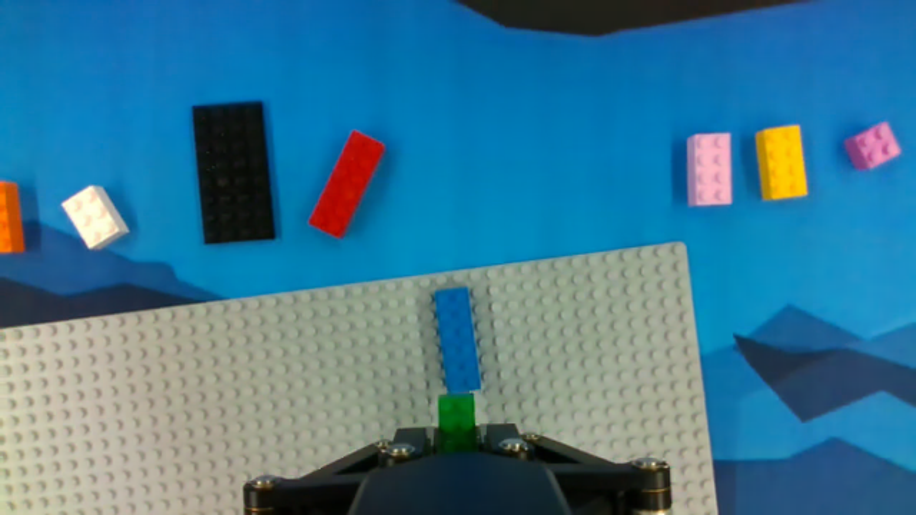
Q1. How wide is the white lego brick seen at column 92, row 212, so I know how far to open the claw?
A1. 2 centimeters.

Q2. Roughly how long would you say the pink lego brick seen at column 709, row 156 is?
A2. 3 centimeters.

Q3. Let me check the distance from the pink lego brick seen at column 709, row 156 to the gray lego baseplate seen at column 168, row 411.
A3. 28 centimeters.

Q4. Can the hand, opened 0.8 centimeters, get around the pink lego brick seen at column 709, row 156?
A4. No.

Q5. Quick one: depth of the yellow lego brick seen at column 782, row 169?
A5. 30 centimeters.

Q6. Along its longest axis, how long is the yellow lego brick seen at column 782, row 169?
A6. 3 centimeters.

